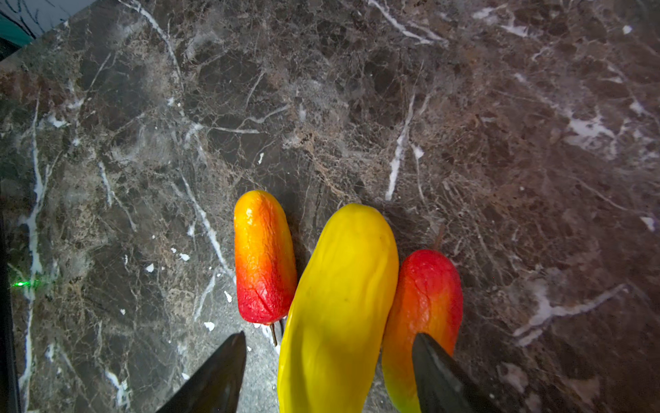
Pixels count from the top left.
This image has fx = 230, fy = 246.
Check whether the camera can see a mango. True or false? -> true
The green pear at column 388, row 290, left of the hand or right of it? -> not in this picture
